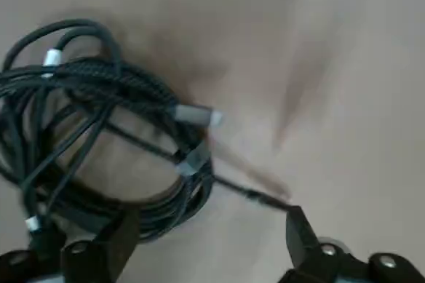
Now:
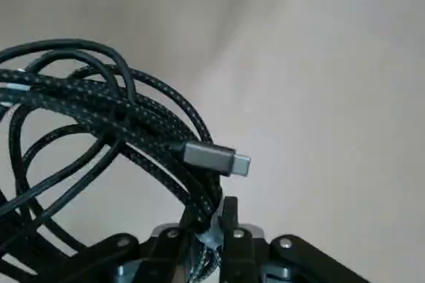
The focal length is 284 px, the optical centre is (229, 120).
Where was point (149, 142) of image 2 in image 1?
moved
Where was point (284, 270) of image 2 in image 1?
on the gripper
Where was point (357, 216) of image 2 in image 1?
out of view
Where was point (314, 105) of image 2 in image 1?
[365, 196]
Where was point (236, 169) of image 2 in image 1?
moved
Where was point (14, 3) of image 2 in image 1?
out of view
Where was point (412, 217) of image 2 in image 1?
out of view
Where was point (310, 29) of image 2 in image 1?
[354, 72]
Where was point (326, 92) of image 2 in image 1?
[386, 175]
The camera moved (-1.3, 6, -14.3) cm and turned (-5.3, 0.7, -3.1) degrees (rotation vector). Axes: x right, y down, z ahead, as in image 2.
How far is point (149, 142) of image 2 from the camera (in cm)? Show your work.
Same point in image 1: it moved, so can't triangulate
Depth by eye: about 12.9 cm
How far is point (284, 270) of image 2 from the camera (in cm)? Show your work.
Same point in image 1: it moves with the camera, so can't triangulate
Depth by eye: about 9.7 cm
